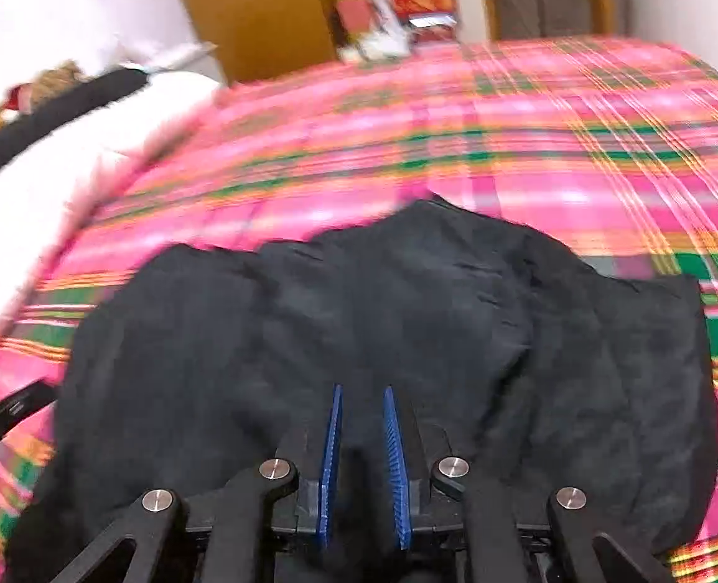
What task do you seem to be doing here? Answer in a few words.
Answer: Probably folding or handling laundry
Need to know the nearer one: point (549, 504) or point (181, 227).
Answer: point (549, 504)
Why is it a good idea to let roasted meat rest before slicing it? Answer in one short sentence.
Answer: Resting helps the meat keep more of its juices when it is cut.
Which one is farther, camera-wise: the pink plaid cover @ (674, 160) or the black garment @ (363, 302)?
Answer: the pink plaid cover
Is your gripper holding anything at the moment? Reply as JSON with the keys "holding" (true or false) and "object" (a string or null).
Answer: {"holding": false, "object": null}
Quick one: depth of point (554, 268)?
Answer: approx. 18.8 cm
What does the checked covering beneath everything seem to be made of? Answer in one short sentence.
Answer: It seems to be made of woven fabric.
